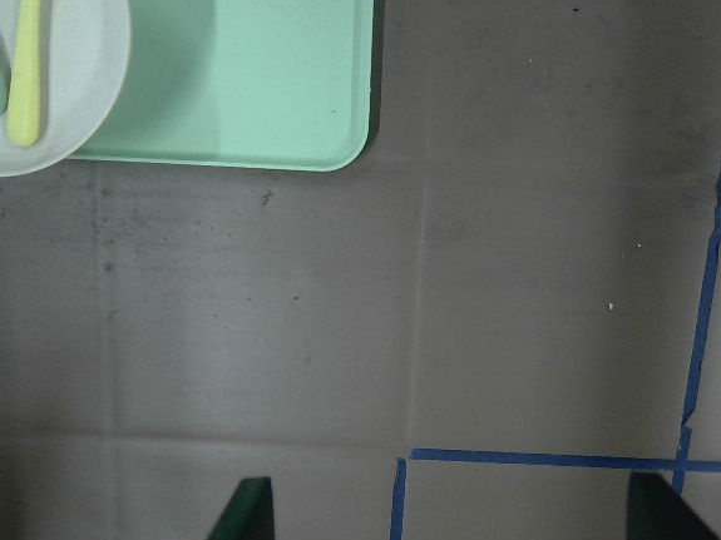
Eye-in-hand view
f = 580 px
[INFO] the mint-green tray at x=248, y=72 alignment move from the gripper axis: 12.9 centimeters left, then 18.3 centimeters up
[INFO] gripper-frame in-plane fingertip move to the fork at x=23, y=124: 29.2 centimeters left, then 14.3 centimeters up
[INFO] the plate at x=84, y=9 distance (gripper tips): 43.9 centimeters
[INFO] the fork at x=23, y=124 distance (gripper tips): 42.6 centimeters
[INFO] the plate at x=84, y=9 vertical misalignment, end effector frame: 22.7 centimeters up
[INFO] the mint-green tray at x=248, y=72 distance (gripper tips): 36.6 centimeters
